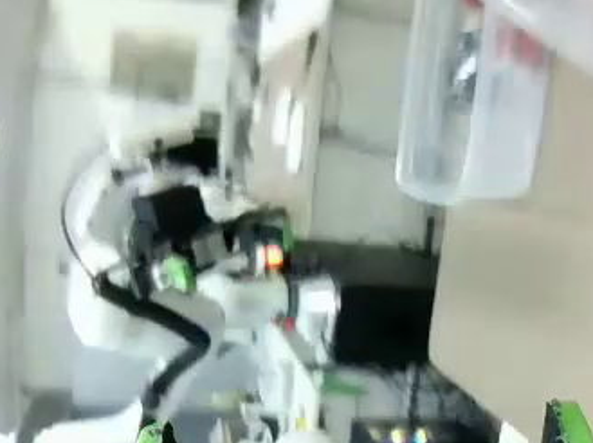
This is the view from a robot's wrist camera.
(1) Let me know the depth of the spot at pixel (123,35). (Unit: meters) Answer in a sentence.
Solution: From the viewpoint of this photo, the spot at pixel (123,35) is 4.93 m away.
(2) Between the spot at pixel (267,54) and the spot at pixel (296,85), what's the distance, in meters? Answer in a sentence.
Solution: The distance separating the spot at pixel (267,54) and the spot at pixel (296,85) is roughly 0.55 m.
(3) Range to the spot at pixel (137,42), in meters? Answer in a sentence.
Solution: The scene depth at the spot at pixel (137,42) is 4.96 m.
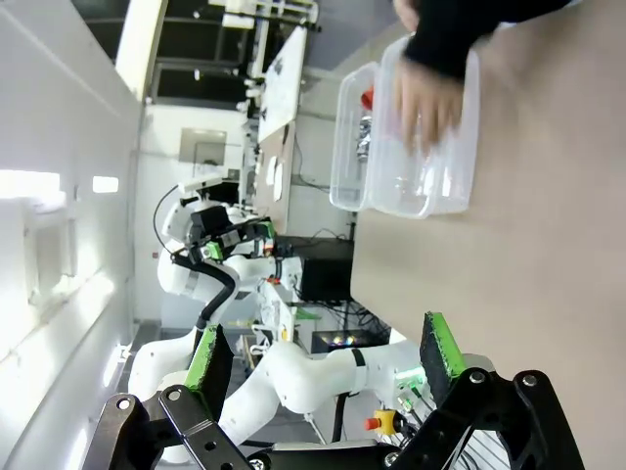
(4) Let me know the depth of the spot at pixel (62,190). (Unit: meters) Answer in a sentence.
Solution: From the viewpoint of this photo, the spot at pixel (62,190) is 2.47 m away.
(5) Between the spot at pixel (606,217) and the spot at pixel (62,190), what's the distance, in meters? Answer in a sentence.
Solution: The distance separating the spot at pixel (606,217) and the spot at pixel (62,190) is roughly 3.31 m.
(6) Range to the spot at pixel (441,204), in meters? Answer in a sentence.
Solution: The scene depth at the spot at pixel (441,204) is 0.58 m.
